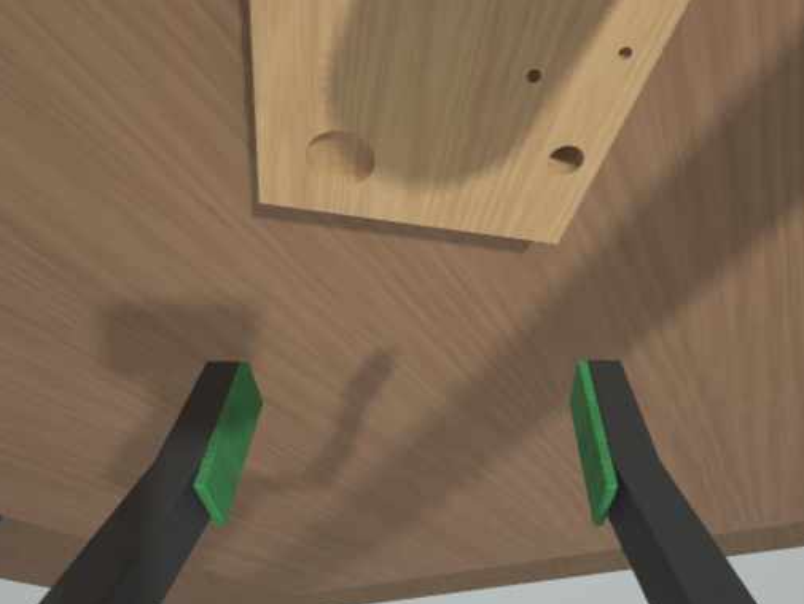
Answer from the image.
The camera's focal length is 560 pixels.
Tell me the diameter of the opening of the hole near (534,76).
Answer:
about 0.5 cm
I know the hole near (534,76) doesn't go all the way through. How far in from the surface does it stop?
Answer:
about 0.7 cm
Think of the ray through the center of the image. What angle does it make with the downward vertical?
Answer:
about 52°
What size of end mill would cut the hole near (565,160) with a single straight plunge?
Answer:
about 1.4 cm
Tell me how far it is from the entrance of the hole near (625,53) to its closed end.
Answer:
about 0.4 cm
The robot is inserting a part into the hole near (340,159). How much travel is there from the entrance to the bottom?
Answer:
about 0.7 cm
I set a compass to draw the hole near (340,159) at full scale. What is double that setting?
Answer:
about 2.6 cm
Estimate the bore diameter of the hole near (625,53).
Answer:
about 0.5 cm
